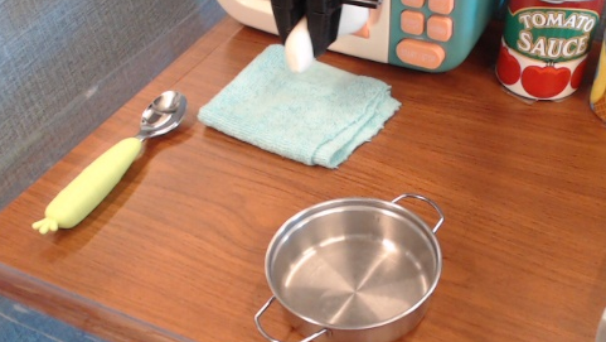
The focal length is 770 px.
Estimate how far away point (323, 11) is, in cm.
49.5
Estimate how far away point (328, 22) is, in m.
0.500
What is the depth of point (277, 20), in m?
0.513
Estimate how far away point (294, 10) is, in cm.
51.6
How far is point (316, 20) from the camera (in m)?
0.501
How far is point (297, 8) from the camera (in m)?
0.520
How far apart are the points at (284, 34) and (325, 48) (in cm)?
3.0
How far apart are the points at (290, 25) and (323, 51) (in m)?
0.028
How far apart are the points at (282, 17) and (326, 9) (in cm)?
3.5
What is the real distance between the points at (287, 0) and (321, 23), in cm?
2.7
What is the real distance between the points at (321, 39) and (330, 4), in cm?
2.7
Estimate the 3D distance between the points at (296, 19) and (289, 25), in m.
0.012
